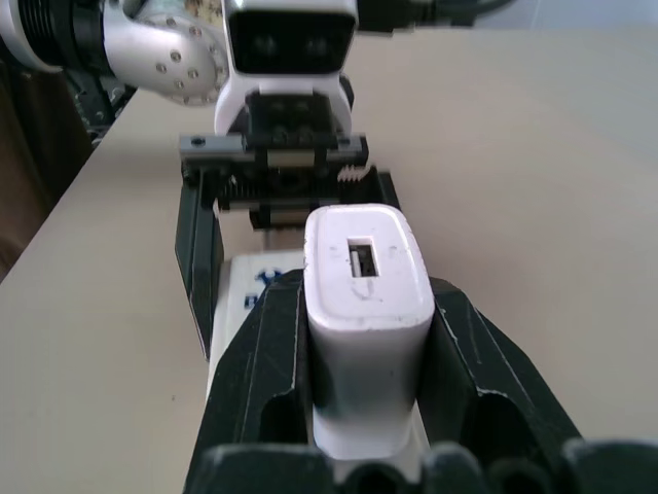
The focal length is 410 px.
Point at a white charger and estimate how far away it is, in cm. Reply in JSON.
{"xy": [368, 297], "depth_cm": 7.2}
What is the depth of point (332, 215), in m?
0.09
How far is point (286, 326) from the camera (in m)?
0.07
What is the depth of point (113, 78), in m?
0.25
